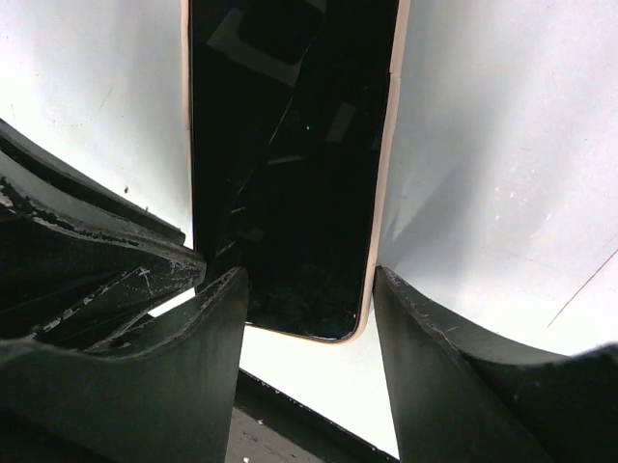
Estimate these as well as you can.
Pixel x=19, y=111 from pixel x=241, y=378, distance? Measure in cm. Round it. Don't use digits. seventeen centimetres
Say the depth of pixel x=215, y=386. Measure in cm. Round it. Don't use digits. ten centimetres
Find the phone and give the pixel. x=289, y=144
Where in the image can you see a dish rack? no dish rack in this image
